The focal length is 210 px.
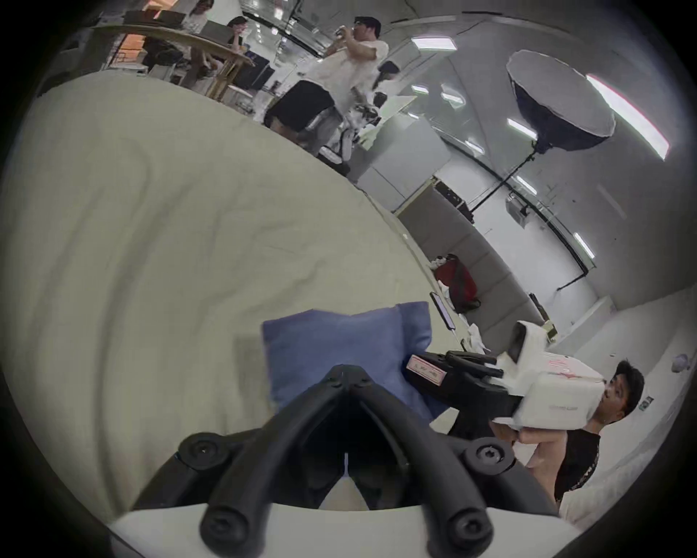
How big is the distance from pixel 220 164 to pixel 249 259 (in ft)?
0.775

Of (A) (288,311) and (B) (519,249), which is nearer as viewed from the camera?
(A) (288,311)

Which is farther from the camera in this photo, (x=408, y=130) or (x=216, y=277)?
(x=408, y=130)

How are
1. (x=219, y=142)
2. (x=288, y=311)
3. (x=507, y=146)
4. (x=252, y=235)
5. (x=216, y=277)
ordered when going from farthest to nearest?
(x=507, y=146)
(x=219, y=142)
(x=252, y=235)
(x=288, y=311)
(x=216, y=277)

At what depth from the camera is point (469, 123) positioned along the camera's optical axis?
5.462 m

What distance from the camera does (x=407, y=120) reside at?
2653 millimetres

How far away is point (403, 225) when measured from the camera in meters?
1.361

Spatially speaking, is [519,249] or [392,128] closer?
[392,128]

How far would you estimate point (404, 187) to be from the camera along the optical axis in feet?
10.945

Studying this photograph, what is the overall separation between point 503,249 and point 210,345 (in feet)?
24.239

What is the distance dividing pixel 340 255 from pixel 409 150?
10.871 feet

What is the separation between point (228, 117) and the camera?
1.587 feet

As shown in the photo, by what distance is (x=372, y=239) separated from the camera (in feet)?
2.068

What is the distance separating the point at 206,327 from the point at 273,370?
67mm

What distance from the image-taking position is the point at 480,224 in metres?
5.976

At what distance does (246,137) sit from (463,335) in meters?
1.047

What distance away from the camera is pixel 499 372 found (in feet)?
0.481

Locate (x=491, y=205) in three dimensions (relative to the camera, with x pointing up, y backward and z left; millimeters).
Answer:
(2576, -5787, -4931)

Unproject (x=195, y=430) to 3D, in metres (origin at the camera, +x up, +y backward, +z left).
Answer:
(-0.100, -0.087, 0.101)

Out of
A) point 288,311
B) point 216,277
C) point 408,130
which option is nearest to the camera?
point 216,277

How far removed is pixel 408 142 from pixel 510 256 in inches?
199.17

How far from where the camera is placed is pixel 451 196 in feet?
12.866

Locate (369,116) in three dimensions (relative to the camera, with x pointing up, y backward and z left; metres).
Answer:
(2.217, -2.252, -0.277)
